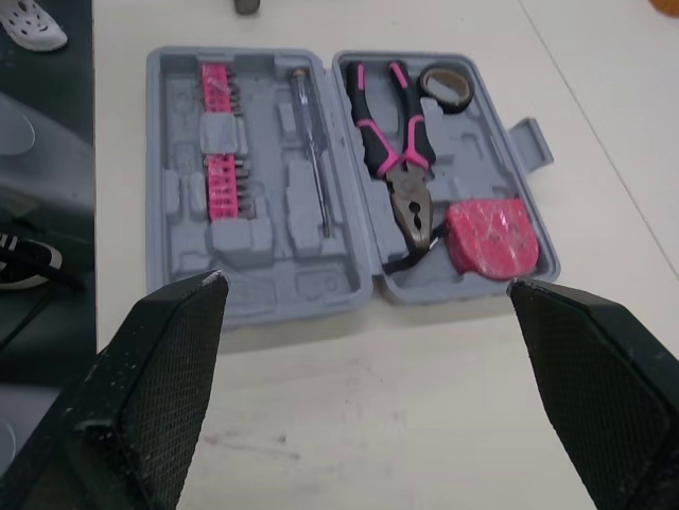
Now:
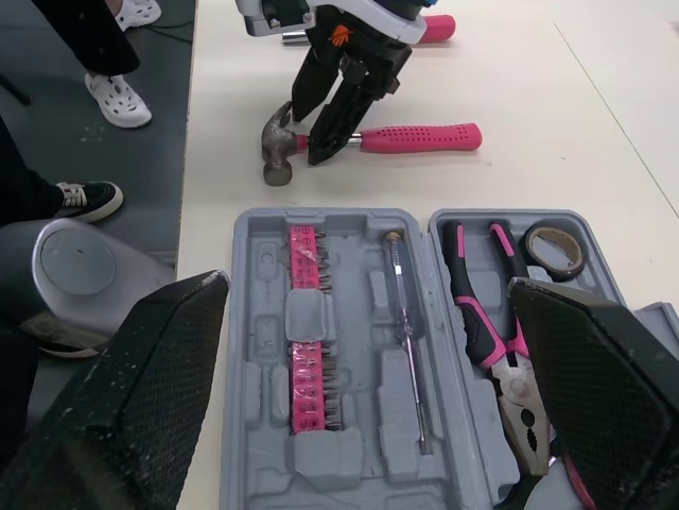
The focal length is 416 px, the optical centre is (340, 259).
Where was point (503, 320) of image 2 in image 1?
[400, 141]
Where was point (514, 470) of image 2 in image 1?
[402, 244]
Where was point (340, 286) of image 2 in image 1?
[251, 116]
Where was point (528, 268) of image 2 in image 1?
[421, 99]
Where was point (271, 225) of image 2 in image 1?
[184, 67]
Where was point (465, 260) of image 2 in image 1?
[365, 92]
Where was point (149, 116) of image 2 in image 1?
[64, 38]
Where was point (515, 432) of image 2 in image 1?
[403, 218]
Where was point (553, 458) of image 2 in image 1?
[436, 238]
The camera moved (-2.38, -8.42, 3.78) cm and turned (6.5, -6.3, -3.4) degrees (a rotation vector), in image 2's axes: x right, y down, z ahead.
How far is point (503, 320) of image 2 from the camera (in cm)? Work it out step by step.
Same point in image 1: (400, 141)
Lens distortion: small
With the camera's turn undone = (400, 141) rotated by (-6.5, 6.3, 3.4) degrees = (451, 194)
Disparity in y = 194 - 320 = -126 px
Pixels from centre = 194 - 259 = -65 px
Depth = (focal length * move down - pixels from centre * move ahead) / disparity = (416 * (-8.42) - (-65) * 3.78) / (-126) = (-3502.72 - (-245.7)) / (-126) = -3257.02 / (-126) = 25.8 cm
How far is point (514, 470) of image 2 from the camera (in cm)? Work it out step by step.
Same point in image 1: (402, 244)
Lens distortion: small
With the camera's turn undone = (402, 244) rotated by (-6.5, 6.3, 3.4) degrees = (449, 297)
Disparity in y = 297 - 470 = -173 px
Pixels from centre = 297 - 259 = 38 px
Depth = (focal length * move down - pixels from centre * move ahead) / disparity = (416 * (-8.42) - 38 * 3.78) / (-173) = (-3502.72 - 143.64) / (-173) = -3646.36 / (-173) = 21.1 cm
